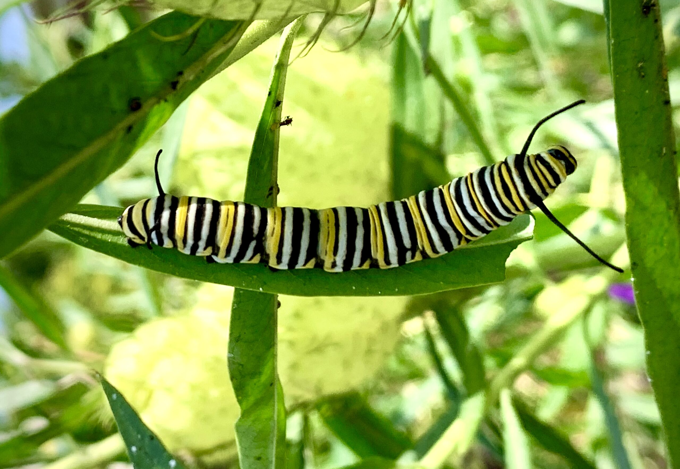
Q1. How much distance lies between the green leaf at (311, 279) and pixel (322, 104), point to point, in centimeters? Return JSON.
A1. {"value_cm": 3.3}

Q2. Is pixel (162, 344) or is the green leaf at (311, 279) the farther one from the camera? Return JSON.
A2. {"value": "pixel (162, 344)"}

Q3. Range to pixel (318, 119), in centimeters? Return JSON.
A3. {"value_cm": 11.2}

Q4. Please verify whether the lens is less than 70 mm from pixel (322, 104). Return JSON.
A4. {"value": false}

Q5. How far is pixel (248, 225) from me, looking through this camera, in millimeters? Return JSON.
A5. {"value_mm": 92}

